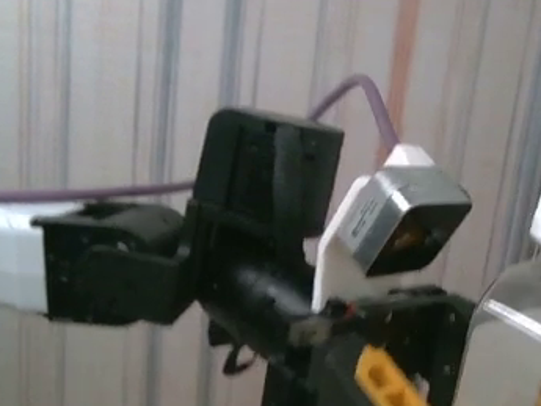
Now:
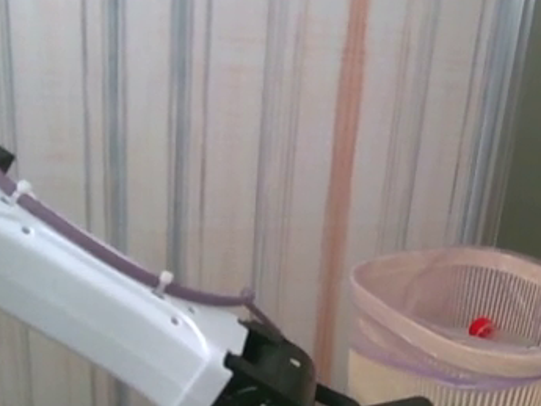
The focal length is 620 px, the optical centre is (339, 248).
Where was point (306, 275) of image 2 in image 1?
hidden
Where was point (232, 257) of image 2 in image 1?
hidden
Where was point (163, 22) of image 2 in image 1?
[211, 99]
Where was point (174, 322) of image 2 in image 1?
moved
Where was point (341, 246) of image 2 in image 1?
hidden
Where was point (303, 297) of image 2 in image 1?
hidden
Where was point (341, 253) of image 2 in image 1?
hidden
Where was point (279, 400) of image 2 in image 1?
moved
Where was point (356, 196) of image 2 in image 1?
hidden
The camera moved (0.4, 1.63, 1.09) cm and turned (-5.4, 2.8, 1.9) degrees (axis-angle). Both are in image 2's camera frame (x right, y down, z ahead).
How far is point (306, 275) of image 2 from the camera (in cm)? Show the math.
In image 1: hidden, so can't triangulate
Depth by eye ≈ 89.4 cm
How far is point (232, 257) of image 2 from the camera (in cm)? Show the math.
In image 1: hidden, so can't triangulate
Depth by eye ≈ 83.7 cm
